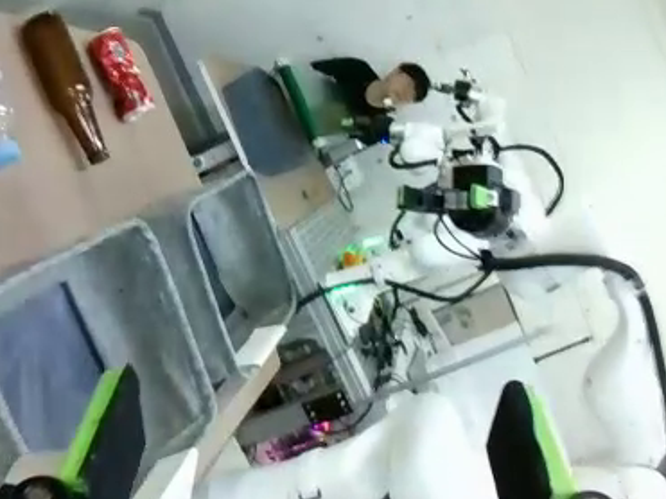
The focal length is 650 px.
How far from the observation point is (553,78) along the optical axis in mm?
3447

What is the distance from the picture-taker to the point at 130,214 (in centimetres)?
80.1

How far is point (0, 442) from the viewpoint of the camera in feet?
1.170

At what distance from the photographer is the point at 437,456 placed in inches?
32.77

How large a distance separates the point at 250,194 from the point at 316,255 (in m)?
1.448

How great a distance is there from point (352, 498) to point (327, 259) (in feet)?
5.385

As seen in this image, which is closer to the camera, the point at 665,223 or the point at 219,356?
the point at 219,356

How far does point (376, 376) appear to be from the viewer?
2507 mm

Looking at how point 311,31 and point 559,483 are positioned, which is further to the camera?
point 311,31

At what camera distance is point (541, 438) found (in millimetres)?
121

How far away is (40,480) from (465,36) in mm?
3671

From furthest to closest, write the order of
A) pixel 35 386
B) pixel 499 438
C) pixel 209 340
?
pixel 209 340 → pixel 35 386 → pixel 499 438

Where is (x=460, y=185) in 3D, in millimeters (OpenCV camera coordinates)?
(152, -75, 765)

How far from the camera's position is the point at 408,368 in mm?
2978

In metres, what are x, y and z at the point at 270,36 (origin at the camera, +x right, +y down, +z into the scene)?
(-0.354, -1.241, 3.649)

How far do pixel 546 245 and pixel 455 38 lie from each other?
2.970 meters

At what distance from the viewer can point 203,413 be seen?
0.637 metres

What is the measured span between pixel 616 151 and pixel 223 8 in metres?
2.440

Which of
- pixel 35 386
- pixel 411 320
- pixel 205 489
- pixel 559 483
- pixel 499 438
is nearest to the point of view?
pixel 559 483

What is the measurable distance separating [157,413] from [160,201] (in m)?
0.349

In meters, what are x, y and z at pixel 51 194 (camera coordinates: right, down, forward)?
(-0.303, -0.058, 0.656)

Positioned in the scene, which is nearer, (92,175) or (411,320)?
(92,175)

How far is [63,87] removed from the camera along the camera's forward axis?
691 millimetres
